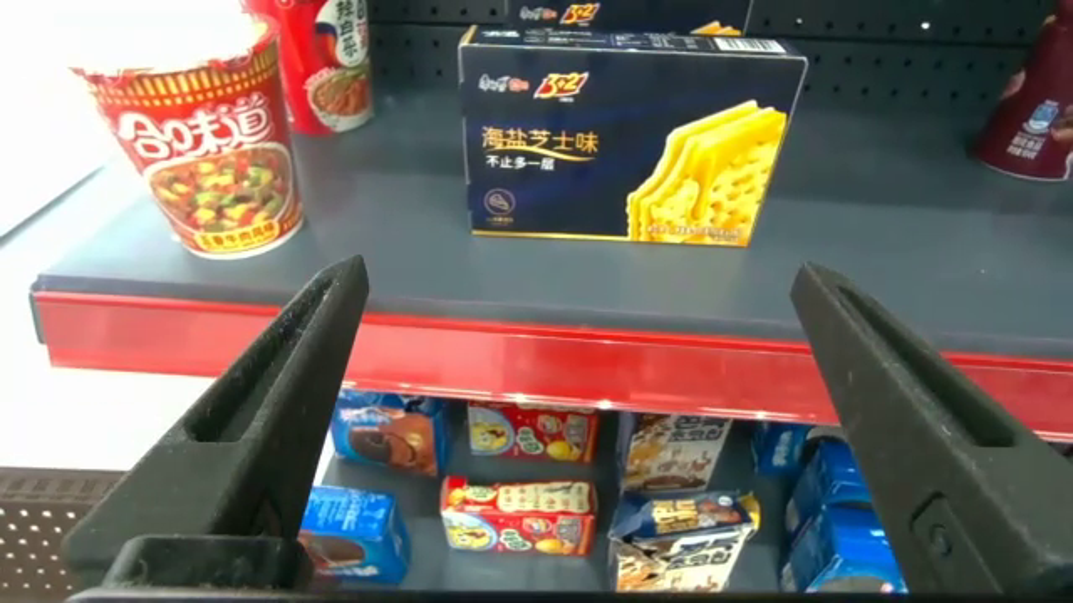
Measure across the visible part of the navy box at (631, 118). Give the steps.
Actual size: about 10.0 cm
Edges: (629, 240), (633, 34)
Size in the image = sqrt((633 - 629)^2 + (240 - 34)^2) = 206 px
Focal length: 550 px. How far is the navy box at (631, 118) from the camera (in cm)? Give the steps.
Distance from the camera = focal length * actual size / size in the image = 550 * 10.0 / 206 = 26.7 cm
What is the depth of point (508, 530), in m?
0.517
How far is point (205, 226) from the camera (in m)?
0.256
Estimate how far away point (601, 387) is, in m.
0.256
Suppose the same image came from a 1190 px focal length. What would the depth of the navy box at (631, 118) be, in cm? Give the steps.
Distance from the camera = focal length * actual size / size in the image = 1190 * 10.0 / 206 = 57.8 cm
